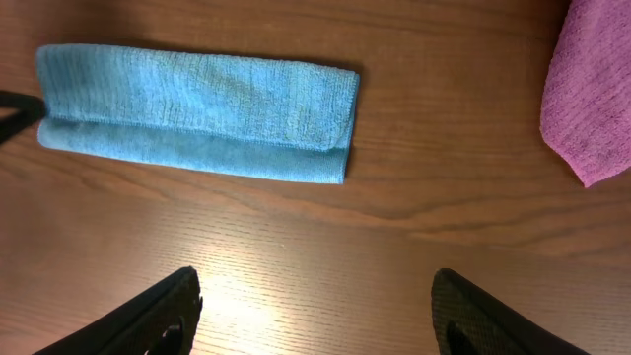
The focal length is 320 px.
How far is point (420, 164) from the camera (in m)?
0.301
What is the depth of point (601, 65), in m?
0.263
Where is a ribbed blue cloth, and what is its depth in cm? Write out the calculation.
Location: (218, 113)
Endpoints: (43, 93), (352, 128)
Size in pixels = sqrt((352 - 43)**2 + (128 - 93)**2) = 311 px
Actual size ~ 31.1 cm
Depth = focal length * actual size / size in pixels = 320 * 31.1 / 311 = 32.0 cm
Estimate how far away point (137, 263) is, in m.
0.345
